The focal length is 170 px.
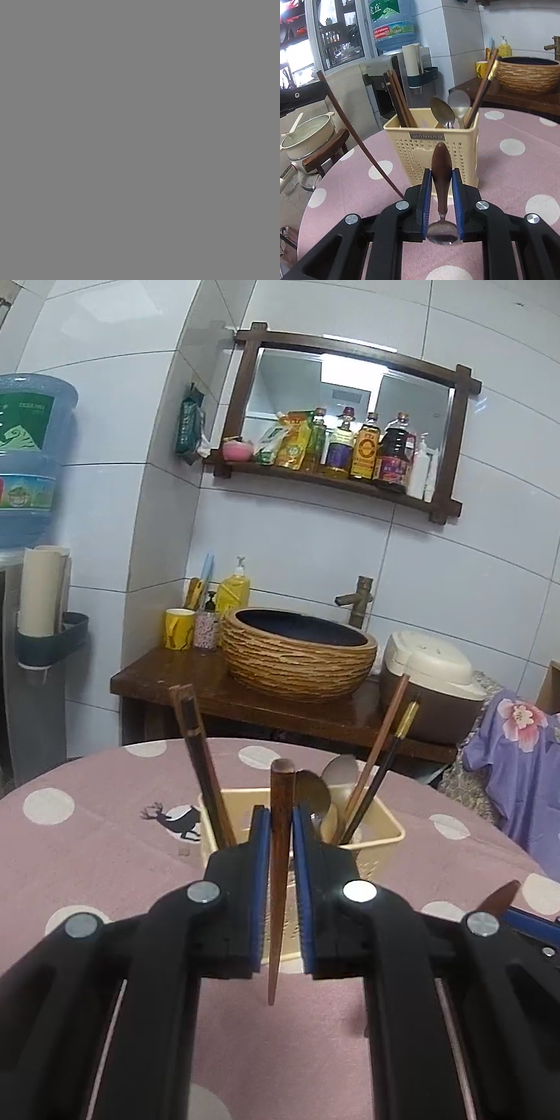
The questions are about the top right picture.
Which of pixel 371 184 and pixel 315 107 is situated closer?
pixel 371 184

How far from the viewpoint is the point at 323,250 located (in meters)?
0.05

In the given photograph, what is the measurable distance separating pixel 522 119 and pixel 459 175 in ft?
1.57

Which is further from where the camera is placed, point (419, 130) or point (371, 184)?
point (371, 184)

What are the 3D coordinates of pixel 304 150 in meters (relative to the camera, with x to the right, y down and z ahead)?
(-0.469, 0.046, 0.556)

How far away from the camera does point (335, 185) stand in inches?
15.69

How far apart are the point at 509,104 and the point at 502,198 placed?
518mm

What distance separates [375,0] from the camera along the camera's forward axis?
0.67 m

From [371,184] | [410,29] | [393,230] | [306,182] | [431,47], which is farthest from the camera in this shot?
[431,47]

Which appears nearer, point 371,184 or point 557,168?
point 557,168

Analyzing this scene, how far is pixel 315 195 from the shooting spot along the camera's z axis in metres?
0.38

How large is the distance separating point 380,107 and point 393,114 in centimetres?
12.8

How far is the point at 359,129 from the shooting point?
112.2cm

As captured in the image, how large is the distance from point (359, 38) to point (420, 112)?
1.05 m

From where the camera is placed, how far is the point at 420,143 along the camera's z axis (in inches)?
9.65

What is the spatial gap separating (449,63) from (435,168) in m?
0.88

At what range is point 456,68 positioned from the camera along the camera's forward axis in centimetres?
88.9

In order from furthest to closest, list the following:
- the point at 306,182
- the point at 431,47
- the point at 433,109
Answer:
the point at 431,47, the point at 306,182, the point at 433,109

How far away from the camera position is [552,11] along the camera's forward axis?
502mm

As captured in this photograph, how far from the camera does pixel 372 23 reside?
0.78 metres

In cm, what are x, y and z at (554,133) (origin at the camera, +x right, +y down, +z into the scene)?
(38.1, -1.5, 36.0)

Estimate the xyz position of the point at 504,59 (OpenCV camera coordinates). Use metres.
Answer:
(0.476, -0.465, 0.782)

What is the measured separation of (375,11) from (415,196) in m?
1.00
